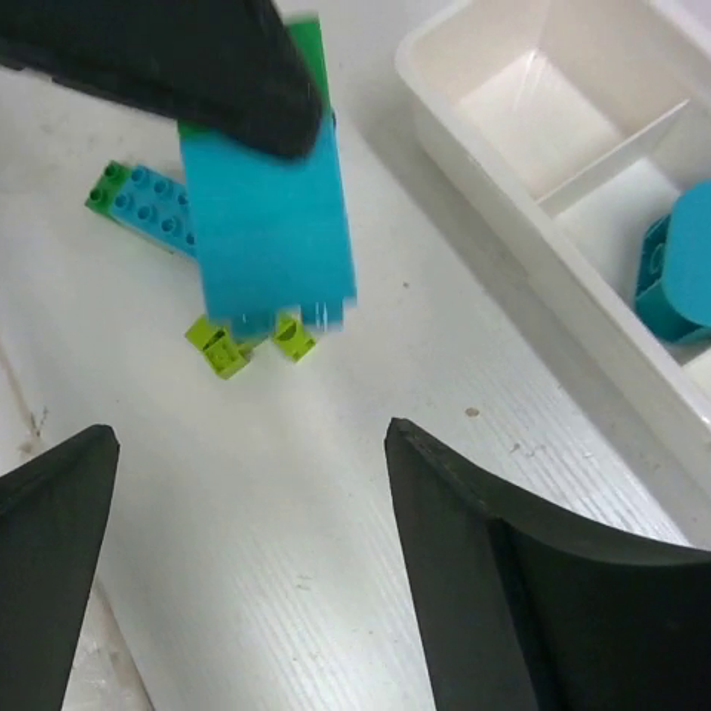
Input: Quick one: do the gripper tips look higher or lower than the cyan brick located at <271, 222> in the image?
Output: lower
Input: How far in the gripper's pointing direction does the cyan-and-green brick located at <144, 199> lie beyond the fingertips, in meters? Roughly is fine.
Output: 0.18m
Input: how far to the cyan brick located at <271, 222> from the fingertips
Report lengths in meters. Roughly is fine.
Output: 0.06m
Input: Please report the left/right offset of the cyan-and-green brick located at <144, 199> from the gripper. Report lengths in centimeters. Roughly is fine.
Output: 6cm to the left
